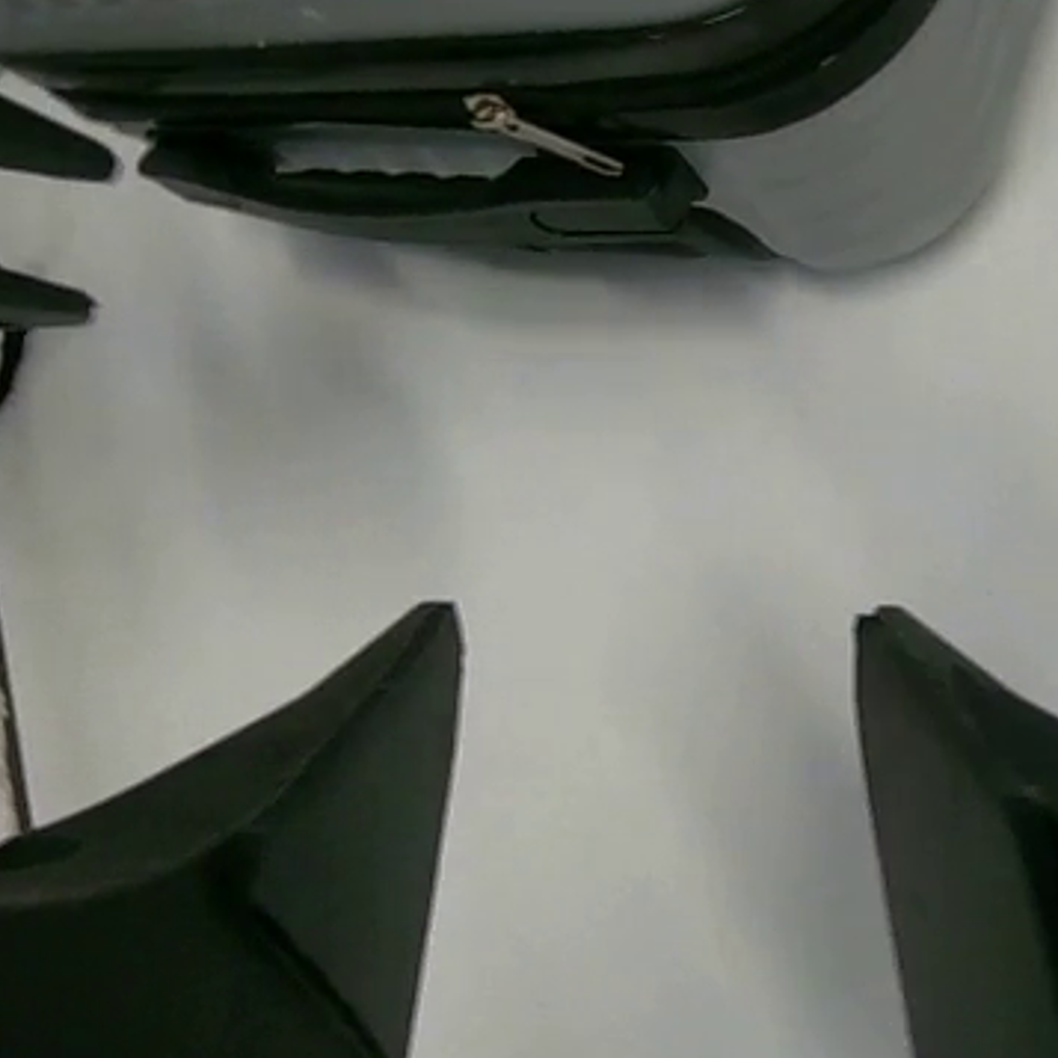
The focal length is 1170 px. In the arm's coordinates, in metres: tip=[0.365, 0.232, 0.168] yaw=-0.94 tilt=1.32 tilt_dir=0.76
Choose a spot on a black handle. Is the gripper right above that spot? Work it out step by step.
Black handle: at (419, 188)
Where the gripper would land: (967, 816)
Error right in the picture ≈ -0.119 m
Error up in the picture ≈ 0.171 m
Picture right, in the arm's axes = (cos(yaw), sin(yaw)) = (cos(-0.94), sin(-0.94)) = (0.590, -0.808)
Picture up, in the arm's axes = (-sin(yaw), cos(yaw)) = (0.808, 0.590)
Move = error right × picture right + error up × picture up = -0.119 × (0.590, -0.808) + 0.171 × (0.808, 0.590) = (0.068, 0.197) m
Target = tip + move = (0.365, 0.232) + (0.068, 0.197) = (0.433, 0.429) m
Length of the move = √(0.068² + 0.197²) = 0.208 m
Lined up (within 0.02 m)? 0.208 ≥ 0.02, so no
